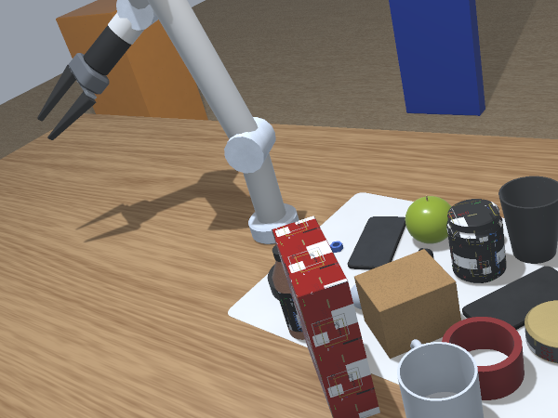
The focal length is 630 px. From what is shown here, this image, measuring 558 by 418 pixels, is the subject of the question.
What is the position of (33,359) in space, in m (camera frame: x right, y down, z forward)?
(-0.403, 0.248, 1.043)

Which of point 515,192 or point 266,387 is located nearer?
point 266,387

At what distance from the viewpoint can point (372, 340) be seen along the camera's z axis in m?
0.886

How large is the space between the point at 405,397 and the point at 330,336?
105 millimetres

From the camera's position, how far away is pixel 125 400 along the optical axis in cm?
90.7

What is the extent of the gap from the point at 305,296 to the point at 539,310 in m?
0.334

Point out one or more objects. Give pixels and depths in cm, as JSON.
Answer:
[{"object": "mug", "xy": [440, 380], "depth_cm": 76.5}, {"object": "cup", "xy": [532, 222], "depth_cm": 88.9}, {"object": "phone", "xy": [524, 296], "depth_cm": 87.2}]

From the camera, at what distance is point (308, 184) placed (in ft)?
4.333

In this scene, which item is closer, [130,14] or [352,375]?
[352,375]

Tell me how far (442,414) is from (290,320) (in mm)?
288

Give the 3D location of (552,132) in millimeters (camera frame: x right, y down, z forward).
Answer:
(1086, -304, 2503)

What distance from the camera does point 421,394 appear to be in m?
0.770

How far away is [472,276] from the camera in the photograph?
36.23 inches

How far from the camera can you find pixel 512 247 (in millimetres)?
951

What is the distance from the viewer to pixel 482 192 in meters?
1.132

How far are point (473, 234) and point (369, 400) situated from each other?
282 millimetres

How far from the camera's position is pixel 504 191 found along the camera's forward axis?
93.9 centimetres

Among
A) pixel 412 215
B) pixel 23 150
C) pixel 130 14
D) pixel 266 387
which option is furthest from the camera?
pixel 23 150
